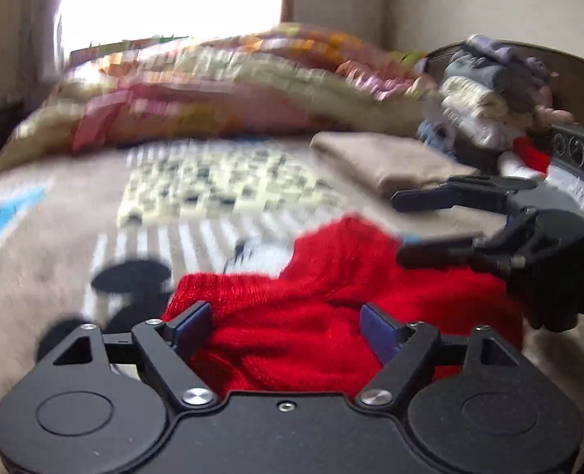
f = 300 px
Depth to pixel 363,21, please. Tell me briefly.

That's 1590 mm.

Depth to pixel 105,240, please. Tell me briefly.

That's 275 mm.

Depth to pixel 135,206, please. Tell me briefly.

That's 346 mm.

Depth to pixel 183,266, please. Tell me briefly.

That's 252 mm.

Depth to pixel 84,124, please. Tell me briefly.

That's 569 mm.

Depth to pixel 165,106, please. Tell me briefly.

That's 655 mm.

